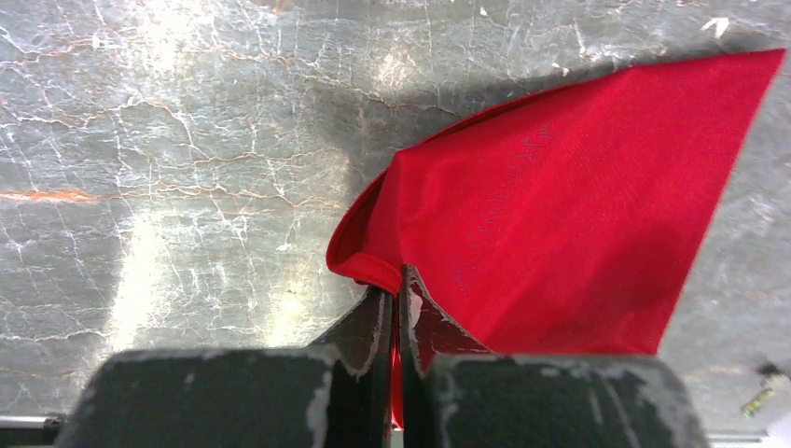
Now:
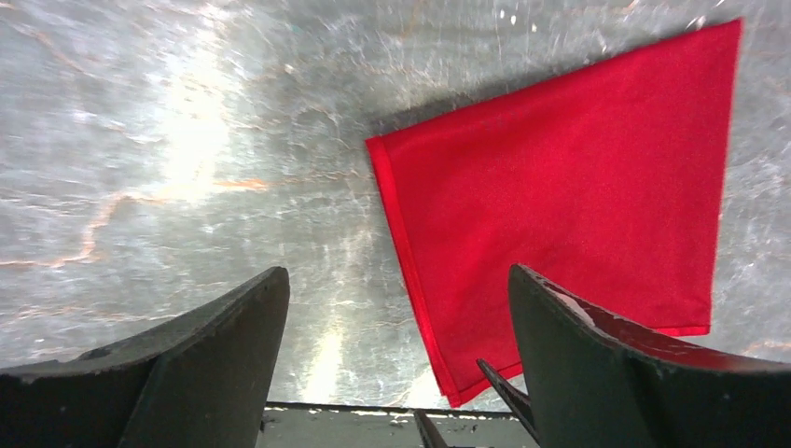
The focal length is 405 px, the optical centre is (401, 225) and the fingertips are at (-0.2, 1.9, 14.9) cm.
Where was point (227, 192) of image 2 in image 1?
[33, 204]
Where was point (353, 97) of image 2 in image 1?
[206, 90]
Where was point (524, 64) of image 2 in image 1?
[465, 63]
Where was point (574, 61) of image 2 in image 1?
[538, 62]
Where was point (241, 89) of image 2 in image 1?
[18, 65]
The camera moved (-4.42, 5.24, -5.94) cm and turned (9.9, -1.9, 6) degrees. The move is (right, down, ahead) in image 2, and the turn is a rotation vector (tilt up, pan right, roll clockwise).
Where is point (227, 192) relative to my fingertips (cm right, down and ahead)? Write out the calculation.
Same point in image 1: (33, 204)
Lens distortion: small
Without the rotation = (33, 204) rotated by (-9.9, 1.9, -6) degrees = (55, 311)
Disparity in x = 55 - 227 = -172 px
Pixels from centre = 55 - 401 = -346 px
Depth = (focal length * move right - pixels from centre * move ahead) / disparity = (405 * (-4.42) - (-346) * (-5.94)) / (-172) = (-1790.1 - 2055.24) / (-172) = -3845.34 / (-172) = 22.4 cm
Right of the camera = (x - centre x) * depth / focal length = (227 - 401) * 22.4 / 405 = -9.6 cm
Down from the camera = (y - centre y) * depth / focal length = (192 - 225) * 22.4 / 405 = -1.8 cm
Offset = (right, down, depth) - fingertips = (-9.6, -1.8, 22.4) - (-0.2, 1.9, 14.9) = (-9.4, -3.7, 7.5) cm
Between the fingers? no
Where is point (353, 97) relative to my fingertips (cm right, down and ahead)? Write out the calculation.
Same point in image 1: (206, 90)
Lens distortion: small
Without the rotation = (206, 90) rotated by (-9.9, 1.9, -6) degrees = (220, 185)
Disparity in x = 220 - 353 = -133 px
Pixels from centre = 220 - 401 = -181 px
Depth = (focal length * move right - pixels from centre * move ahead) / disparity = (405 * (-4.42) - (-181) * (-5.94)) / (-133) = (-1790.1 - 1075.14) / (-133) = -2865.24 / (-133) = 21.5 cm
Right of the camera = (x - centre x) * depth / focal length = (353 - 401) * 21.5 / 405 = -2.5 cm
Down from the camera = (y - centre y) * depth / focal length = (97 - 225) * 21.5 / 405 = -6.8 cm
Offset = (right, down, depth) - fingertips = (-2.5, -6.8, 21.5) - (-0.2, 1.9, 14.9) = (-2.3, -8.7, 6.6) cm
Between the fingers? no
